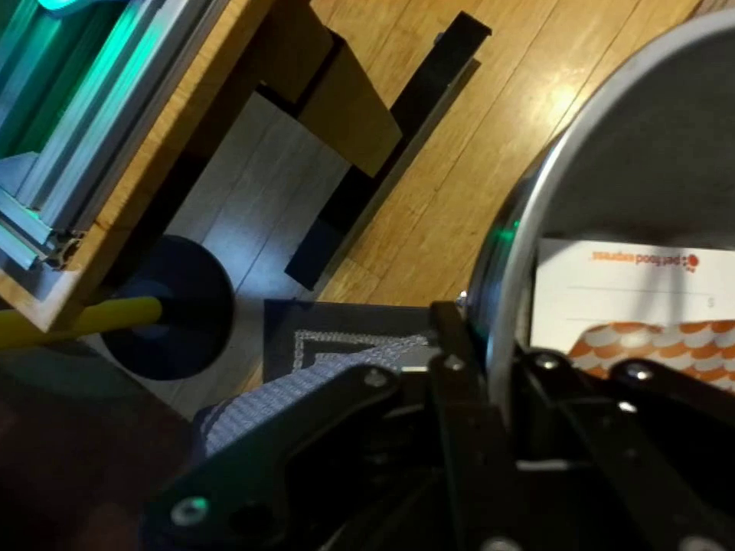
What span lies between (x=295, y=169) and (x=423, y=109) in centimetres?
35.0

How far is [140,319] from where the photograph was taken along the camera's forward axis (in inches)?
51.07

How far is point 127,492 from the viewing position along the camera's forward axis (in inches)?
55.36

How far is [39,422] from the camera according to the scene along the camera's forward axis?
4.735 feet

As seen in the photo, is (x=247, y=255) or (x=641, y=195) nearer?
(x=641, y=195)

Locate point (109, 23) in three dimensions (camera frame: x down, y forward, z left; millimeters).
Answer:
(-185, 412, 189)

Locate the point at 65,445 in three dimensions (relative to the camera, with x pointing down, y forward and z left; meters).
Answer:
(0.438, 1.433, 0.775)

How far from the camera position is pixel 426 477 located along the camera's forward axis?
0.095m

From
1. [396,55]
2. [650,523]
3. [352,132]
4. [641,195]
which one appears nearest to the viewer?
[650,523]

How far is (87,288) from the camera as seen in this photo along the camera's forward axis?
0.450 metres

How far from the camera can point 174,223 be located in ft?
4.470

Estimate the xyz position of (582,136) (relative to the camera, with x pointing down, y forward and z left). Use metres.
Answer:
(-0.034, 0.139, -0.053)

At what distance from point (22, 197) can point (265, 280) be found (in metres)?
0.903

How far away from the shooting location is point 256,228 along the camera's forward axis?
4.323 feet

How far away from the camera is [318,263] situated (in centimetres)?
114.5

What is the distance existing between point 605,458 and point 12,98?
473 mm

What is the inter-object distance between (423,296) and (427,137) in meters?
0.343

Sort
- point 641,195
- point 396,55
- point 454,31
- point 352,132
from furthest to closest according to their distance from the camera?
1. point 396,55
2. point 454,31
3. point 352,132
4. point 641,195

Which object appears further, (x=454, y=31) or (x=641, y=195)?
(x=454, y=31)

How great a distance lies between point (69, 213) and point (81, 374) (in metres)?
1.154

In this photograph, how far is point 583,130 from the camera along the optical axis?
5.47 inches

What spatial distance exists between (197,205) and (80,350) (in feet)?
1.571
